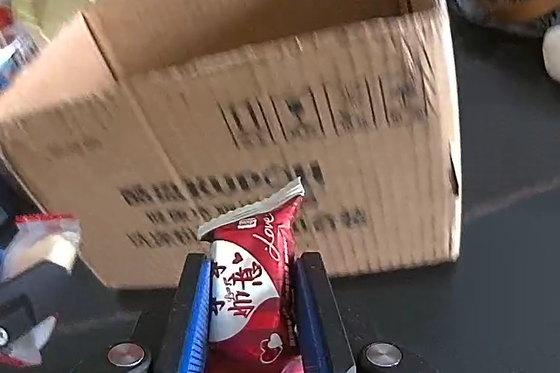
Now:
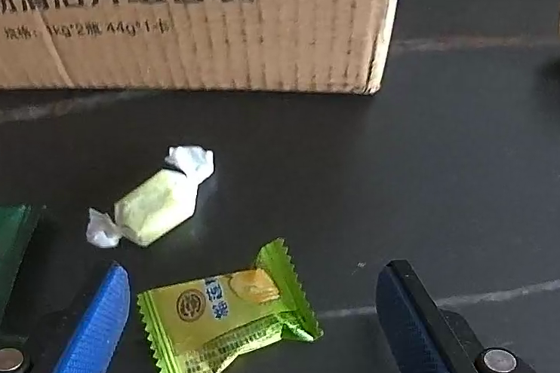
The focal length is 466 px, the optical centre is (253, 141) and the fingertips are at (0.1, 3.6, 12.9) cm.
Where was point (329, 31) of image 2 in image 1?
[419, 234]
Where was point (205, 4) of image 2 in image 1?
[337, 231]
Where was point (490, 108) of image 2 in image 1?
[539, 248]
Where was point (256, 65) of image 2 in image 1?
[374, 258]
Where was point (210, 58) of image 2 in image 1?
[343, 259]
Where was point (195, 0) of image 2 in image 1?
[330, 229]
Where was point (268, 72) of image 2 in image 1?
[382, 261]
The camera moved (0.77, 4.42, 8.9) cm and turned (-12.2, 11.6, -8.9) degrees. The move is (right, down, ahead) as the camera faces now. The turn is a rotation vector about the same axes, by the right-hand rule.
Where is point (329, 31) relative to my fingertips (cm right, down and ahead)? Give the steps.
Match in image 1: (419, 234)
Lens distortion: too large to triangulate
Depth by eye ≈ 15.7 cm
Right of the camera = (x - centre x) × depth / focal length = (329 - 253) × 15.7 / 466 = 2.6 cm
Down from the camera = (y - centre y) × depth / focal length = (31 - 141) × 15.7 / 466 = -3.7 cm
Offset = (right, down, depth) - fingertips = (2.6, -3.7, 15.7) - (0.1, 3.6, 12.9) = (2.5, -7.3, 2.8) cm
Is that point where the fingertips would close? no
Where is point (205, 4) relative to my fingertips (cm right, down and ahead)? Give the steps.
Match in image 1: (337, 231)
Lens distortion: small
With the camera's turn undone = (337, 231) rotated by (12.2, -11.6, 8.9) degrees = (234, 134)
Disparity in y = 134 - 4 = 130 px
Pixels from centre = 134 - 141 = -7 px
Depth = (focal length × move down - pixels from centre × move ahead) / disparity = (466 × 4.42 - (-7) × 8.9) / 130 = (2059.72 - (-62.3)) / 130 = 2122.02 / 130 = 16.3 cm
Right of the camera ≈ -1.7 cm
Down from the camera ≈ -5.0 cm
Offset = (right, down, depth) - fingertips = (-1.7, -5.0, 16.3) - (0.1, 3.6, 12.9) = (-1.8, -8.6, 3.4) cm
Is that point where the fingertips would close? no
